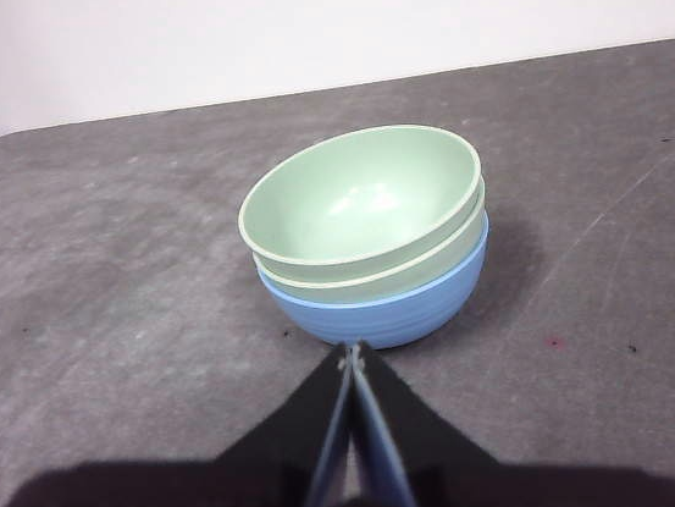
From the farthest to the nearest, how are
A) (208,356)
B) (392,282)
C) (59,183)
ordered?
(59,183) > (208,356) > (392,282)

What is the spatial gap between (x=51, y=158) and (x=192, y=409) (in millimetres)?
631

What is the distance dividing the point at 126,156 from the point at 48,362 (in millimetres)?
409

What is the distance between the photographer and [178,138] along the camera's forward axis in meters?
0.746

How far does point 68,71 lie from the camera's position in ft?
2.904

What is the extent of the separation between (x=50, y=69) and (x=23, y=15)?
0.273 ft

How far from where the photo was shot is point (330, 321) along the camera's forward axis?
279 mm

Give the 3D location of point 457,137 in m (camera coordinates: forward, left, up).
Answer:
(0.306, -0.067, 0.065)

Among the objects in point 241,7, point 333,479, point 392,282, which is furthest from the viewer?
point 241,7

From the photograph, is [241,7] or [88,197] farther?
[241,7]

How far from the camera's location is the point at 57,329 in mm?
415

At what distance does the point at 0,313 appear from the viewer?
0.455 meters

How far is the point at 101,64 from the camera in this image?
86.3 centimetres

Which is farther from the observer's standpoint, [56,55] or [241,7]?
[56,55]

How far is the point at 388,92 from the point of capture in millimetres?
708

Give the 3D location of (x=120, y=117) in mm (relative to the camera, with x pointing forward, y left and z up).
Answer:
(915, 356, 223)

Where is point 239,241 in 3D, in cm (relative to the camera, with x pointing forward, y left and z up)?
(46.7, 8.2, 1.0)

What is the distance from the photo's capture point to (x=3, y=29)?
86.7 centimetres

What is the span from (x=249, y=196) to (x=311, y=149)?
5.9 centimetres

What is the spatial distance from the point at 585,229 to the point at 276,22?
0.545 meters

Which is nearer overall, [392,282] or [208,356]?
[392,282]

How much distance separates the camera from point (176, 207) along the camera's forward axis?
55.6 centimetres

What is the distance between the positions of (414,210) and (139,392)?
20.1 centimetres
